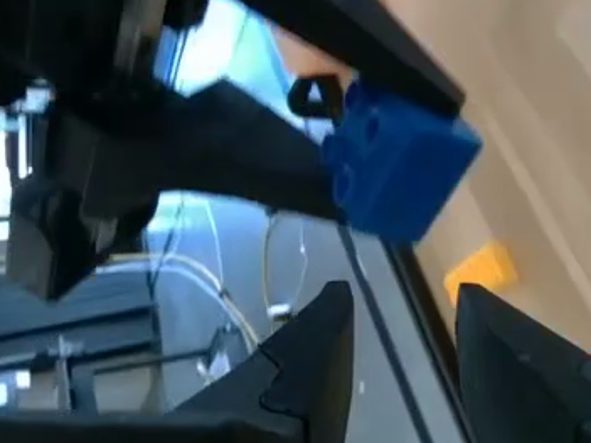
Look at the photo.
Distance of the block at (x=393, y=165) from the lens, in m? The block at (x=393, y=165) has a depth from the camera of 0.124 metres.
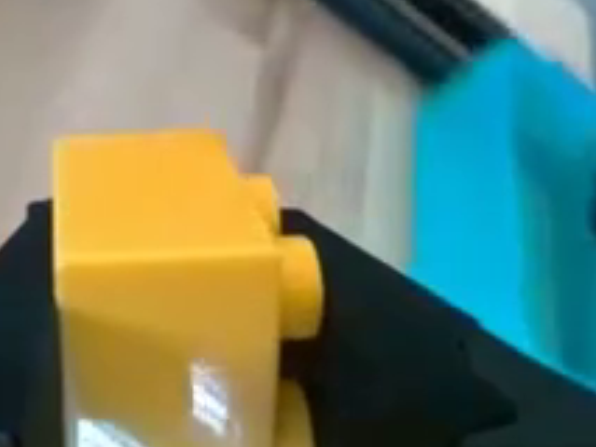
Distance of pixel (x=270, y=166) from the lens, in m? Pixel (x=270, y=166) has a depth from the camera of 0.462 metres.
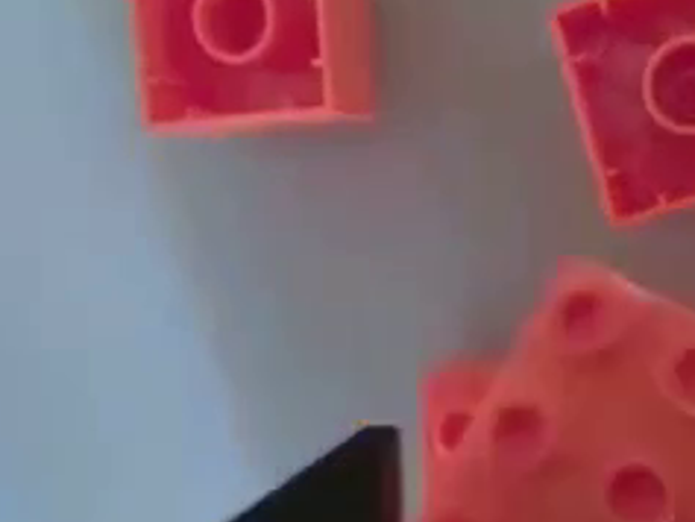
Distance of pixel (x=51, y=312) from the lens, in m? Pixel (x=51, y=312) has a depth from the camera of 0.196 metres.
